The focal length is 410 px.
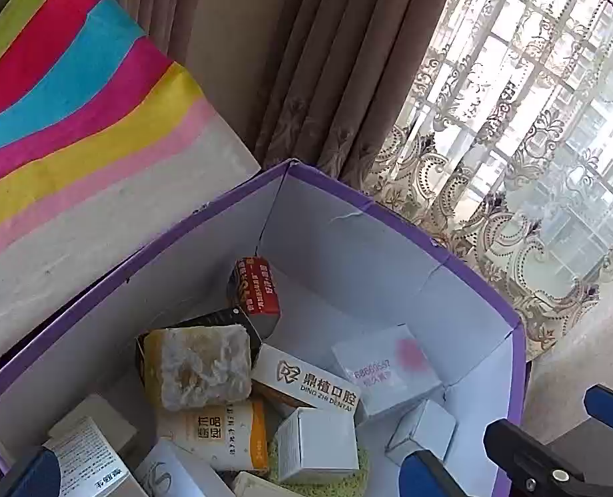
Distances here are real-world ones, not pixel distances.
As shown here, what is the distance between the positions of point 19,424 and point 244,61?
0.885 meters

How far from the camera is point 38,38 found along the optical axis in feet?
1.013

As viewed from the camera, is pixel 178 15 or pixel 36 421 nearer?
pixel 36 421

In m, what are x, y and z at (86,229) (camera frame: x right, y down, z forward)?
(-0.128, -0.015, 0.218)

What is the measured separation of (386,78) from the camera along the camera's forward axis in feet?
2.762

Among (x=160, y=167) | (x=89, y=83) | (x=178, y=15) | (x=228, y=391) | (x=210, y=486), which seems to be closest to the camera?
(x=210, y=486)

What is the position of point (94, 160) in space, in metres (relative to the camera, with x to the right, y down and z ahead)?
(-0.151, -0.071, 0.270)

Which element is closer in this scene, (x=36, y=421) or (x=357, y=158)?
(x=36, y=421)

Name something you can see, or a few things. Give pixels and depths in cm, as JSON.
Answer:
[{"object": "sponge", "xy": [198, 367], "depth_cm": 22.2}, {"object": "purple box", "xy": [128, 269], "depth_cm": 20.2}]

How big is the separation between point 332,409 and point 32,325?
0.183 m

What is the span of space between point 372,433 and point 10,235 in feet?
0.974

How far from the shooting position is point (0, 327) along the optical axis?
15.3cm

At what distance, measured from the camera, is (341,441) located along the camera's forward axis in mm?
230

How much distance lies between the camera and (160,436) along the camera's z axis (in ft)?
0.720

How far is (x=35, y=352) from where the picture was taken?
0.151 metres

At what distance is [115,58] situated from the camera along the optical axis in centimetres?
32.0

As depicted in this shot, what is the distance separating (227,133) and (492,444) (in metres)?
0.292

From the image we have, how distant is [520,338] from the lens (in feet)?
0.961
